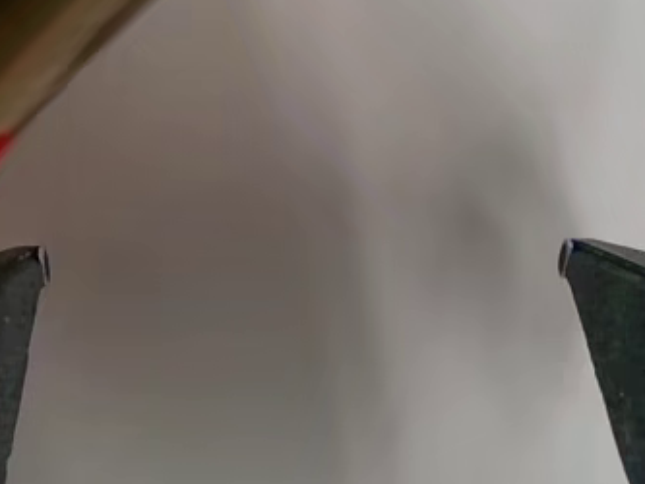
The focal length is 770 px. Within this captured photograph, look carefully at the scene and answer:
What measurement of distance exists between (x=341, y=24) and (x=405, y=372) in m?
0.052

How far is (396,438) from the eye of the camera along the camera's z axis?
0.111 metres

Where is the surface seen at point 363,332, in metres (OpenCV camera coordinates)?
(0.006, 0.013, 0.113)

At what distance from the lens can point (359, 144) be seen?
0.115 meters

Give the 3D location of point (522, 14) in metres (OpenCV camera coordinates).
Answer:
(0.030, -0.034, 0.116)

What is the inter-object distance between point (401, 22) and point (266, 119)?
0.082 feet

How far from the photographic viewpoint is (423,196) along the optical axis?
0.115 metres

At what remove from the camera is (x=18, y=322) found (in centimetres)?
9.0

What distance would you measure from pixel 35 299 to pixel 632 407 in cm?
7.0

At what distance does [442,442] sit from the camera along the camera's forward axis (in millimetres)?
111

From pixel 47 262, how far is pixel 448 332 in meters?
0.057

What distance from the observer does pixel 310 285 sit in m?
0.113

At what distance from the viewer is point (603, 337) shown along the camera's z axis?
0.097m

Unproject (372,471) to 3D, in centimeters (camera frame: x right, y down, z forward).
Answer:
(0.7, 3.2, 11.0)

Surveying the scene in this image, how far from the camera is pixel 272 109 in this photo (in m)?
0.112

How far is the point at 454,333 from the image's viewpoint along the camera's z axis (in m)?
0.113
